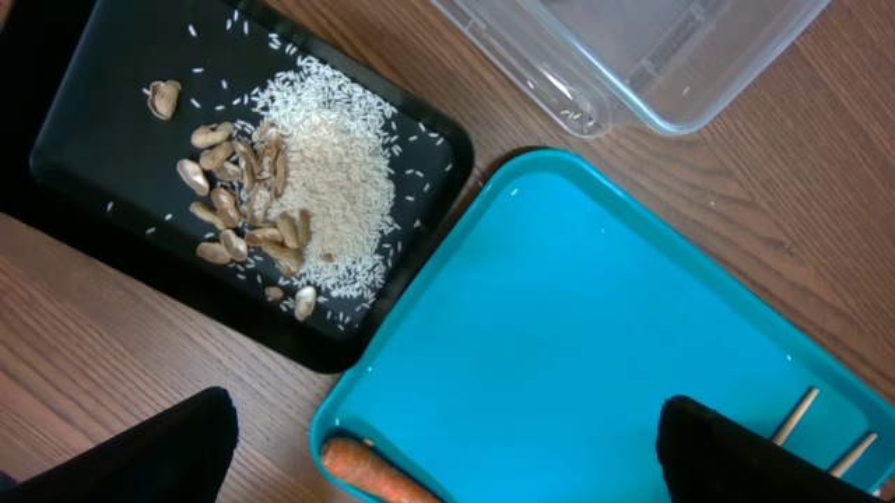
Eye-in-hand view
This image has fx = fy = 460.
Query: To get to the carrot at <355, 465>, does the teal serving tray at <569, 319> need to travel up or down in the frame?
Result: down
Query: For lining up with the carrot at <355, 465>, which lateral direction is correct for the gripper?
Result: left
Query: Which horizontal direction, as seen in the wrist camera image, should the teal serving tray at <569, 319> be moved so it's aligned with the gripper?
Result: left
